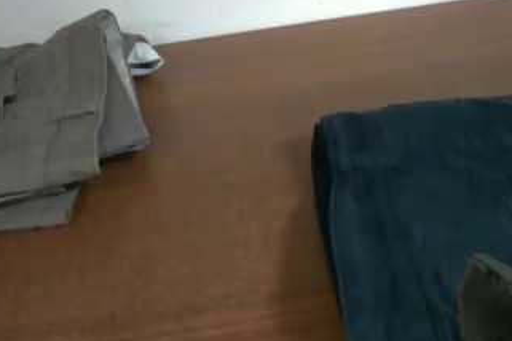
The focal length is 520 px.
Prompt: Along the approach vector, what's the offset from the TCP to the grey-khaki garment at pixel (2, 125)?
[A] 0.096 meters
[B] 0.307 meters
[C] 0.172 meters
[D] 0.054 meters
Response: B

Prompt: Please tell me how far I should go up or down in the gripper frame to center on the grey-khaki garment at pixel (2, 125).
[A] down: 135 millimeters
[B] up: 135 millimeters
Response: A

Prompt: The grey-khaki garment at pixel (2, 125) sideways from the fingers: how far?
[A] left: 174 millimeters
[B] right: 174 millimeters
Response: A

